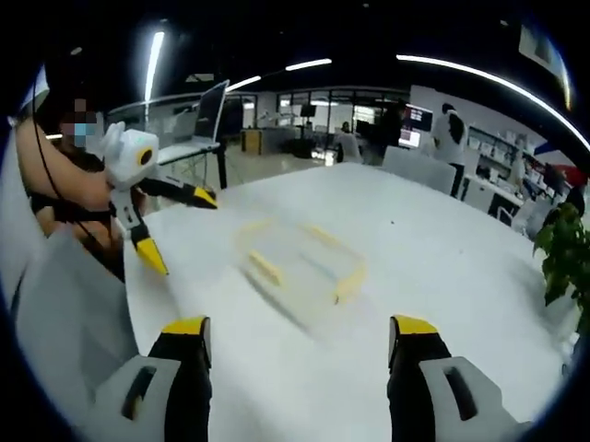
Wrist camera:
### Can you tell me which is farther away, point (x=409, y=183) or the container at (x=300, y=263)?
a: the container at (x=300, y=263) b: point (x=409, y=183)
b

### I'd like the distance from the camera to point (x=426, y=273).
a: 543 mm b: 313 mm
b

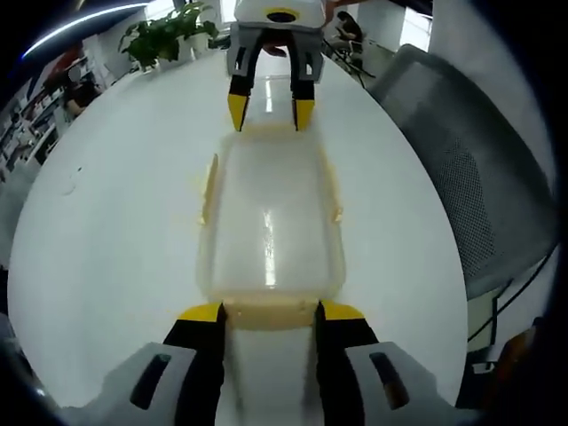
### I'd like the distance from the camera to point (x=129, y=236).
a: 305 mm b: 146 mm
b

